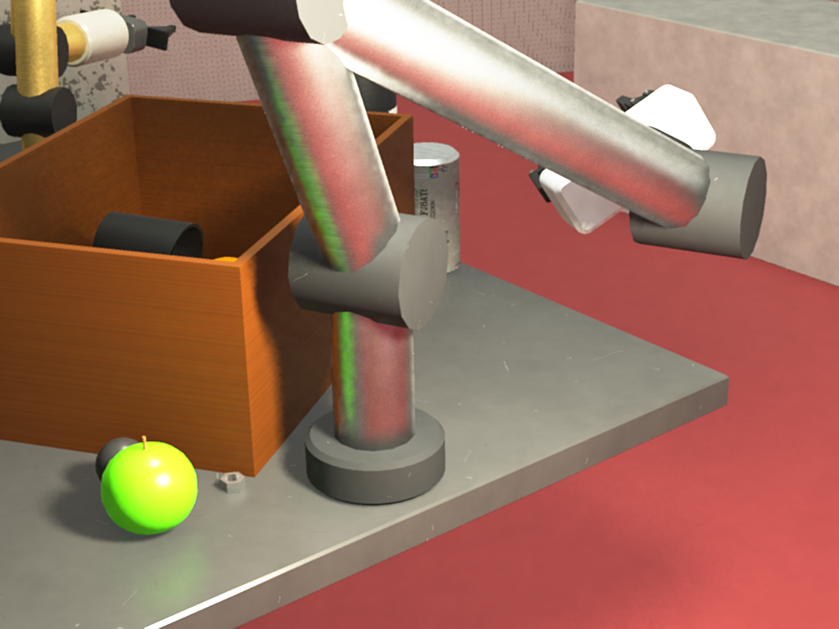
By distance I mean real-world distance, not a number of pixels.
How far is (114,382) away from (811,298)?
2.21 meters

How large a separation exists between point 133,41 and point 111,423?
650 mm

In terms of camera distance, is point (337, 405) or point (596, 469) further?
point (596, 469)

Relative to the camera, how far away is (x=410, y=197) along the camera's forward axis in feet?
4.61

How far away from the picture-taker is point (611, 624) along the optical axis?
2.03 meters

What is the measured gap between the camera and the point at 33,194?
130.9 centimetres

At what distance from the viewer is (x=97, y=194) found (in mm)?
1417

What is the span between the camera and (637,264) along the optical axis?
3248 millimetres

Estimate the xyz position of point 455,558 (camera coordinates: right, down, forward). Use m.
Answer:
(0.053, 0.362, 2.188)

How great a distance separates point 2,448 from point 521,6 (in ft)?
12.31

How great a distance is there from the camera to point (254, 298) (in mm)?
1067

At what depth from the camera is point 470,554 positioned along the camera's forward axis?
2.20 m

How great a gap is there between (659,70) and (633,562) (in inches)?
59.37

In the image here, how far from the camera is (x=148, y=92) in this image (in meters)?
4.46

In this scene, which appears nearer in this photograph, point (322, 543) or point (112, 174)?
point (322, 543)

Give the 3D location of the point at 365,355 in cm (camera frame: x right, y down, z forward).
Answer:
(-3.8, 2.9, 103.6)

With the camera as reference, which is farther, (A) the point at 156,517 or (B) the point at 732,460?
(B) the point at 732,460
